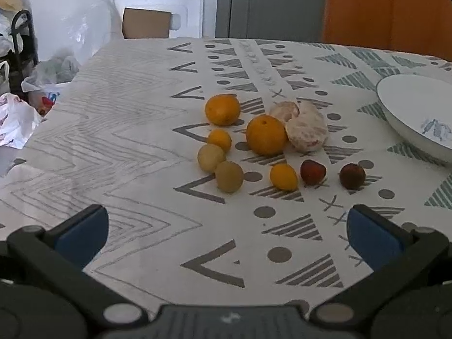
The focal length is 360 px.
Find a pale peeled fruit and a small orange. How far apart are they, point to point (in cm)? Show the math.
Pale peeled fruit: at (307, 131), depth ≈ 36.3 cm
Small orange: at (221, 109), depth ≈ 39.2 cm
Gap in the image plane ≈ 9.1 cm
Depth gap = 39.2 − 36.3 = 2.9 cm
Total distance = √(gap in the image plane² + depth gap²) = √(9.1² + 2.9²) = 9.6 cm
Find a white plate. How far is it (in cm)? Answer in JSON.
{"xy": [437, 116], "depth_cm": 45.2}
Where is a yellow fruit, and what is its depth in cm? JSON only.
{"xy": [283, 178], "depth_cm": 31.9}
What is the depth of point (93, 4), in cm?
167.9
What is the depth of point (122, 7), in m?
1.692
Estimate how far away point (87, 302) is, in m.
0.061
